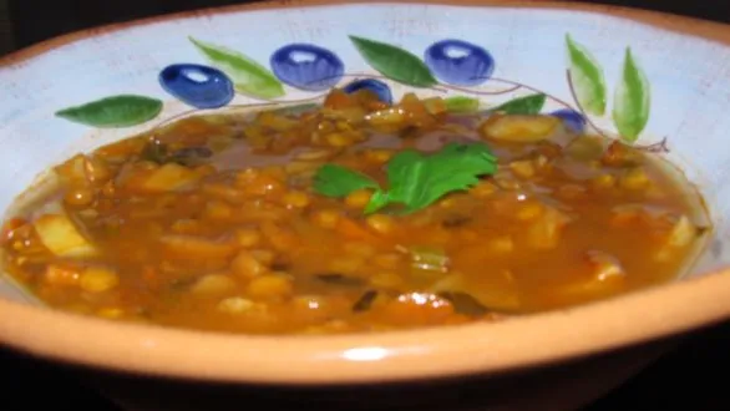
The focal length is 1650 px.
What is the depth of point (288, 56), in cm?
41.6
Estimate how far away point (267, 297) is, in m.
0.32
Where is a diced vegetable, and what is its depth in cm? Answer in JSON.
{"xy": [520, 127], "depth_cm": 39.4}
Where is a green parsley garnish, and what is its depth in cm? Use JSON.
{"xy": [412, 177], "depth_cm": 36.0}
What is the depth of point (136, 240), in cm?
34.4
